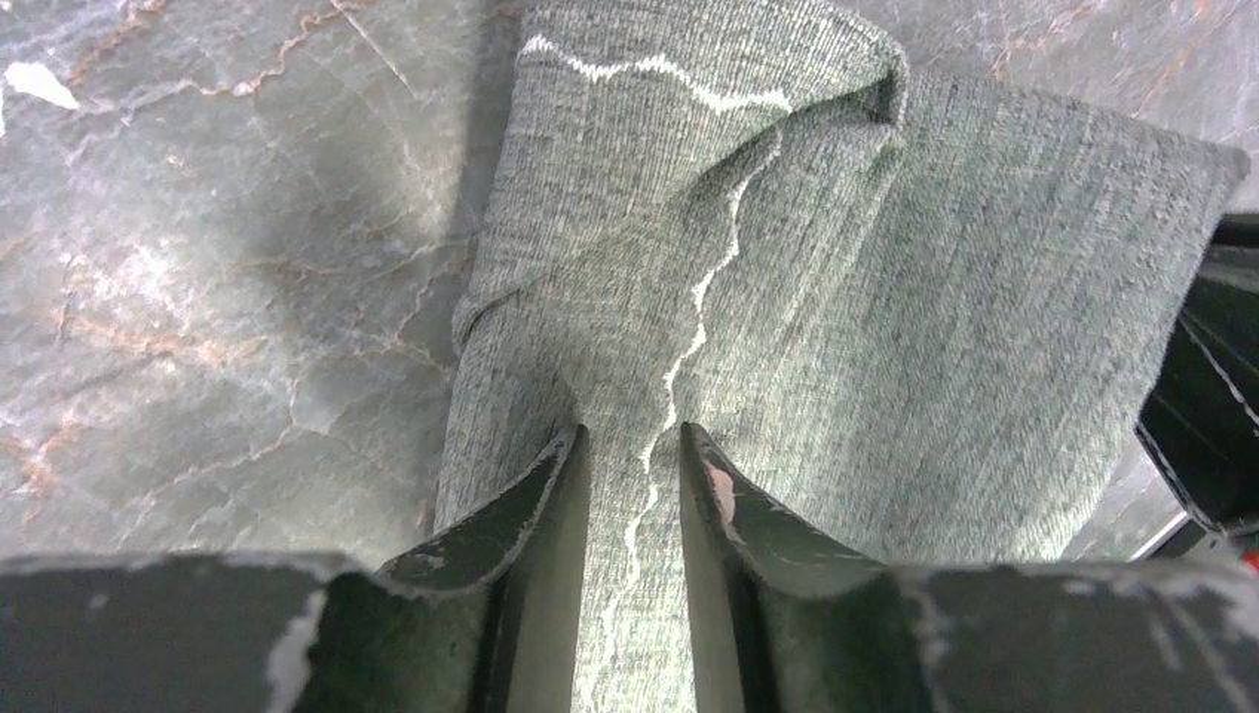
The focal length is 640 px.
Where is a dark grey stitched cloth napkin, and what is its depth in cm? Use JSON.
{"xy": [841, 256], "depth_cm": 14.8}
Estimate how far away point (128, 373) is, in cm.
11.2
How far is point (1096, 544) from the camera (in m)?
0.32
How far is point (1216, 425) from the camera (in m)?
0.14
